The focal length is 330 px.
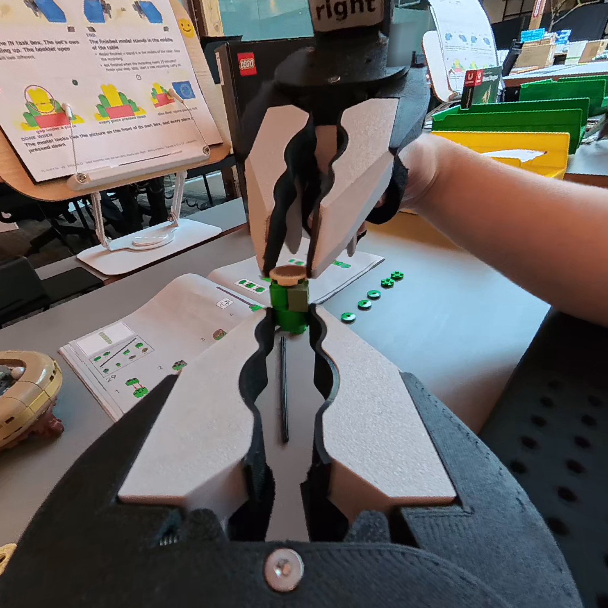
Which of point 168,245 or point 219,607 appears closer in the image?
point 219,607

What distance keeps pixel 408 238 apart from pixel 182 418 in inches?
20.53

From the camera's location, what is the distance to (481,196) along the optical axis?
258 mm

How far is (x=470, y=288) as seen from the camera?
0.404 meters

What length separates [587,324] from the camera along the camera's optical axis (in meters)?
0.298

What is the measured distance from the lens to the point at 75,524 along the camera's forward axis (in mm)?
54

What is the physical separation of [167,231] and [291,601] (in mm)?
671

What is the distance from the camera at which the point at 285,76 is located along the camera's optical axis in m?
0.192

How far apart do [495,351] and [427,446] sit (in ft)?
0.914

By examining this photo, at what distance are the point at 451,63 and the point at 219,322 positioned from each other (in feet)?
4.645

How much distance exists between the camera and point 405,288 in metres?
0.415

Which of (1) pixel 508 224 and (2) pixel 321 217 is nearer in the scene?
(2) pixel 321 217

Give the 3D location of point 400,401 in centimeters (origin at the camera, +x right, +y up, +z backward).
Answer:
(2.5, -2.6, -8.4)

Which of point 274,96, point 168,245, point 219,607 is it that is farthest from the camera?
point 168,245

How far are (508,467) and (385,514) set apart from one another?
0.575ft

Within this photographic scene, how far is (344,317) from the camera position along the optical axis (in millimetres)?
364

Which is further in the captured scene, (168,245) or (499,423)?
(168,245)

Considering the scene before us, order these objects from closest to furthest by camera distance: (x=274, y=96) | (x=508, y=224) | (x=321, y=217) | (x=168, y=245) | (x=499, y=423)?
(x=321, y=217), (x=274, y=96), (x=499, y=423), (x=508, y=224), (x=168, y=245)

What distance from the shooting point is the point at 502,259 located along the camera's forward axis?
273 mm

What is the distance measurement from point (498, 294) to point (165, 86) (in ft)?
1.784

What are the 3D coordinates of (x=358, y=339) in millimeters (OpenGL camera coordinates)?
(18, -13, -110)

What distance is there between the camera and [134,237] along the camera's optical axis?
0.634 m

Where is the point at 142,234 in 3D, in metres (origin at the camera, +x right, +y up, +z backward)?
(-0.311, 0.128, -0.644)
